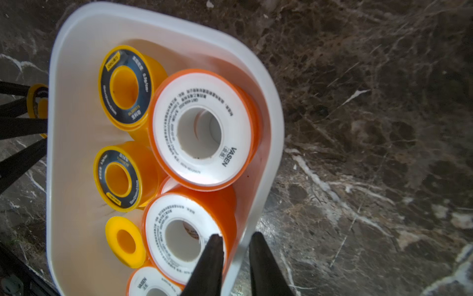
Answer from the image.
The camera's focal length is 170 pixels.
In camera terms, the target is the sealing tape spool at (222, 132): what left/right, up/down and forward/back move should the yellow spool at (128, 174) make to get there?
Right by 76mm; up by 28mm; back by 33mm.
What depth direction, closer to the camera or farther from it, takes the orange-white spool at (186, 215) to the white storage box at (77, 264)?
Farther.
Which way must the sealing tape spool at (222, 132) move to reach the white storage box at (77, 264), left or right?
Left.
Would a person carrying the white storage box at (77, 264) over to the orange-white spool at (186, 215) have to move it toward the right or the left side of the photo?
Right.
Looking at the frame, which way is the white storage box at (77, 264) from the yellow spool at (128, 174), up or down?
Down.
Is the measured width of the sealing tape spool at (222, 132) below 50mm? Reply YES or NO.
NO.
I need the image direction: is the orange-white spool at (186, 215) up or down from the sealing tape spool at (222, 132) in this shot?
Down.
